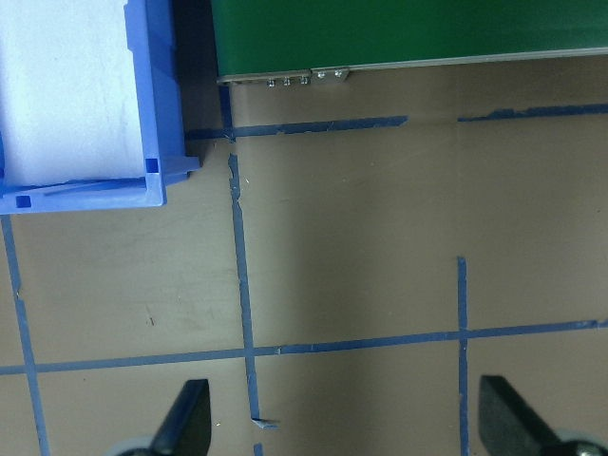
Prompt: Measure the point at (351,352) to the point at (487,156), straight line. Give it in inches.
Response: 10.2

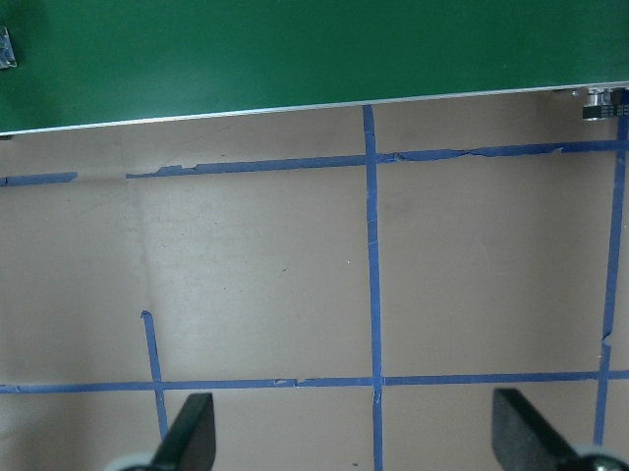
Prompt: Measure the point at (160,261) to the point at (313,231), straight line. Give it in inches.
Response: 6.5

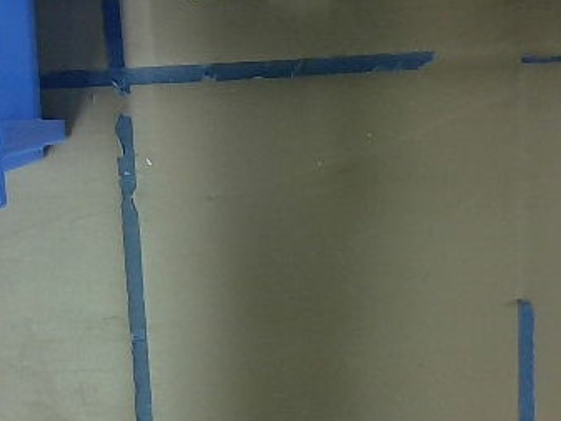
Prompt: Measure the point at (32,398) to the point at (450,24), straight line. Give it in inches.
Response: 13.4

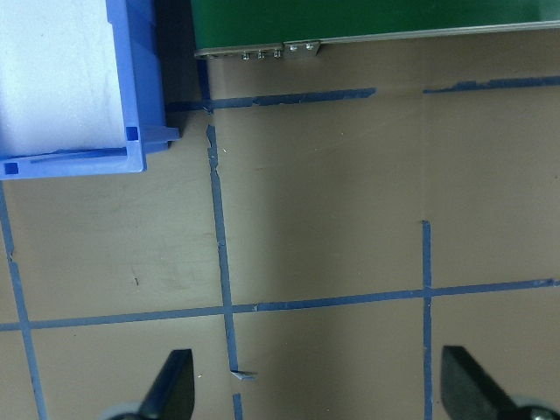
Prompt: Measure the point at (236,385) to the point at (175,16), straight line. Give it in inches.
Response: 17.0

